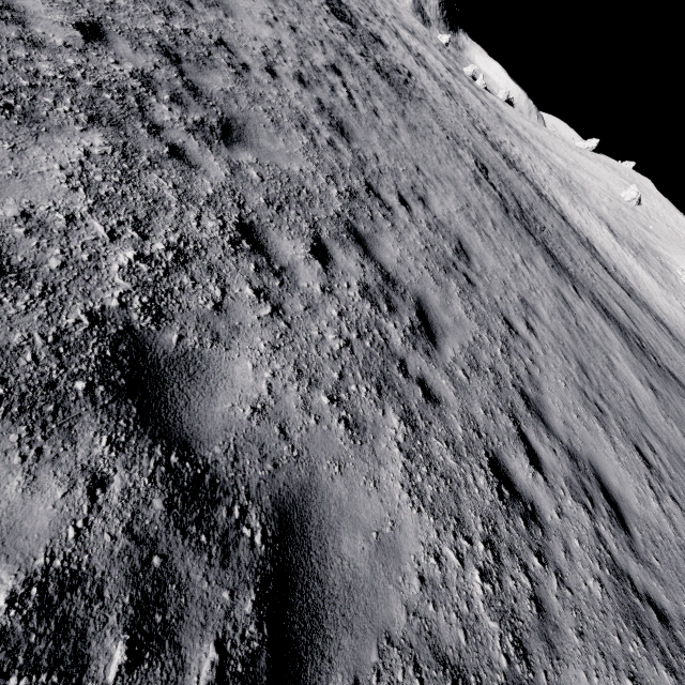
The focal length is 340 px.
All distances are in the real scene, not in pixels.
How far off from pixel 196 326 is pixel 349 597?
2302 mm

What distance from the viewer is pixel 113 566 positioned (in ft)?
5.60

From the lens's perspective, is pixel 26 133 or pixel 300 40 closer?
pixel 26 133

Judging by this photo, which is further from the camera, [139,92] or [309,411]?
[139,92]

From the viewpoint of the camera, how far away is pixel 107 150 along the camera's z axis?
3.42 meters

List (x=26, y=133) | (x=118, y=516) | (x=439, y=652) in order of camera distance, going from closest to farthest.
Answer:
(x=118, y=516) → (x=439, y=652) → (x=26, y=133)

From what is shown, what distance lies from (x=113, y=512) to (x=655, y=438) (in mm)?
11661

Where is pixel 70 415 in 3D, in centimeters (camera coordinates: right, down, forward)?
(-157, 42, 197)

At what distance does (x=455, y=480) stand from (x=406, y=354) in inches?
61.9

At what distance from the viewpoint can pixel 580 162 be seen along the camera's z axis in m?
64.0

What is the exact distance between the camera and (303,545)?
91.7 inches

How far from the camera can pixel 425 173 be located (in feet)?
34.3

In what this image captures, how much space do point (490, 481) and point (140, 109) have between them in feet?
19.9

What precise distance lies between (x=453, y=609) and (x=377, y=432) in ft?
4.90

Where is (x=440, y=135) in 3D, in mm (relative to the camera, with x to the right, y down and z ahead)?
(4615, -9760, 16141)

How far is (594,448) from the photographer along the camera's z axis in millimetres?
6254

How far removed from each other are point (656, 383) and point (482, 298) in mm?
10547

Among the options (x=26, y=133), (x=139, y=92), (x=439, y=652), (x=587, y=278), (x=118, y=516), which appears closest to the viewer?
(x=118, y=516)

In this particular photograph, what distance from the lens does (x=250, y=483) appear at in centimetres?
237

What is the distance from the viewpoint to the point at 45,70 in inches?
140

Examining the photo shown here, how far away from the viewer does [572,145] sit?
2854 inches

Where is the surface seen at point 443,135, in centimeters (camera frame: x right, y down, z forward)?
(493, -1009, 1669)
